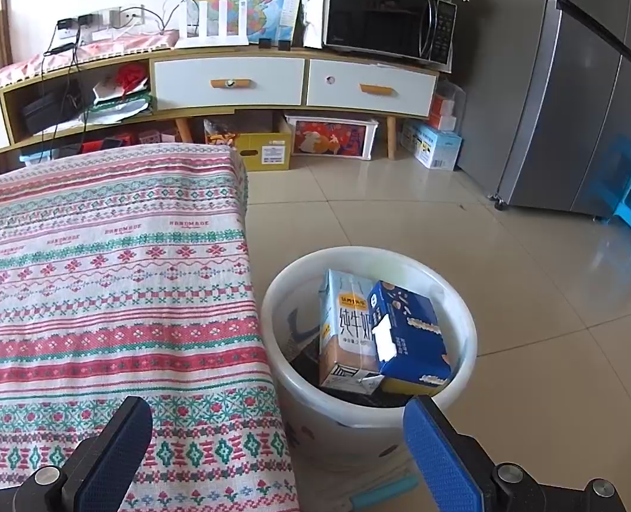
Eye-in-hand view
depth order the milk carton seen at column 345, row 336 vs the microwave seen at column 386, row 20 - farther: the microwave
measured depth of the TV cabinet seen at column 229, row 82: 1.020 m
sensor-to-spot at pixel column 540, row 164 distance: 1.067 m
distance from camera to the white trash bucket seen at column 460, row 324: 0.303 m
the blue box seen at column 413, row 336 z-depth: 0.275 m
the spot at pixel column 401, row 405 compared to the spot at pixel column 3, row 137, nearer: the spot at pixel column 401, row 405
distance from camera to the spot at pixel column 18, row 314: 0.231 m
distance from camera to the spot at pixel column 248, row 438: 0.191 m
